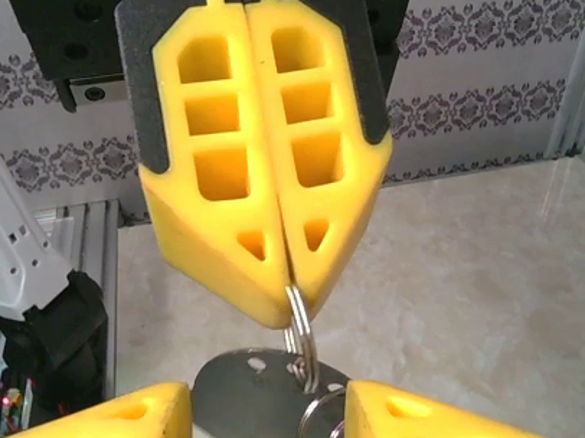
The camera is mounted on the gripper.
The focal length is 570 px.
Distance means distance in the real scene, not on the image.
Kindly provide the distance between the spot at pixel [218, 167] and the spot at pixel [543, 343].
23in
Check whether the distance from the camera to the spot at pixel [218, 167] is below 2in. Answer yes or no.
no
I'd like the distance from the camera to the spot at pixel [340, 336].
25in
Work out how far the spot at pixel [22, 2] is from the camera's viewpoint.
5in
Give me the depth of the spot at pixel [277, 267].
4in
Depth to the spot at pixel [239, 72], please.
4in
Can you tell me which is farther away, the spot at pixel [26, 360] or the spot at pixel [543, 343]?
the spot at pixel [543, 343]
